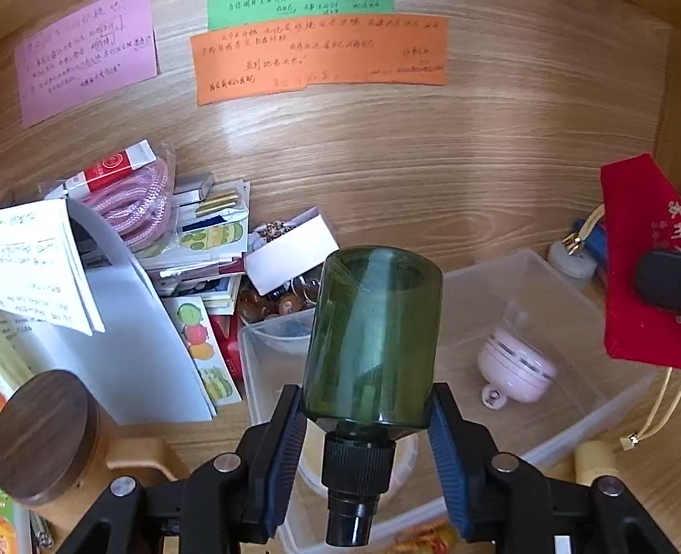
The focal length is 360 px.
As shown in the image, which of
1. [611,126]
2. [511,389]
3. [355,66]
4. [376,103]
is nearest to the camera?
[511,389]

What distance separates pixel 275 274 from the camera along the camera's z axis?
0.894ft

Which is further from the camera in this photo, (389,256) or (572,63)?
(572,63)

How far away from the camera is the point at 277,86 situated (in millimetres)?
259

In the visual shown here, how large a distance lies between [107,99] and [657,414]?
0.550 meters

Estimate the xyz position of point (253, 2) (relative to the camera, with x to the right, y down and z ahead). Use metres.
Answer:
(-0.070, -0.210, 0.213)

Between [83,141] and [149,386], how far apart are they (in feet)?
0.718

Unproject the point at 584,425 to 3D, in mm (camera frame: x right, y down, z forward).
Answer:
(137, 82, 157)

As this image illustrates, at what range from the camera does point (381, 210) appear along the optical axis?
1.112 feet

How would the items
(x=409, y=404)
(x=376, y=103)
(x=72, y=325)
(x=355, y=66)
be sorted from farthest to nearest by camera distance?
(x=376, y=103), (x=355, y=66), (x=72, y=325), (x=409, y=404)

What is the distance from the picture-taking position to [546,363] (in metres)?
0.218

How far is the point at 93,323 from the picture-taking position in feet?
0.479

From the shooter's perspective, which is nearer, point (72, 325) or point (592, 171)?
point (72, 325)

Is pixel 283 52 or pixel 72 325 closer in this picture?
pixel 72 325

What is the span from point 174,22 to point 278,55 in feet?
0.301

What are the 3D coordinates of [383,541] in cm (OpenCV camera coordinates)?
(2.0, 13.7, 15.1)

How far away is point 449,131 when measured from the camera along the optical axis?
302 mm

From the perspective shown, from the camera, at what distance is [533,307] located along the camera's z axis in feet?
0.970

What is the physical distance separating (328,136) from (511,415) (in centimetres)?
27.3

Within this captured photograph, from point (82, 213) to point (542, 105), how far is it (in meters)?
0.383

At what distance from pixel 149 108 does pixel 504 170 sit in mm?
336

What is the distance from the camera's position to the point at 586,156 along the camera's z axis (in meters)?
0.329

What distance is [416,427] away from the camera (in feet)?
0.310
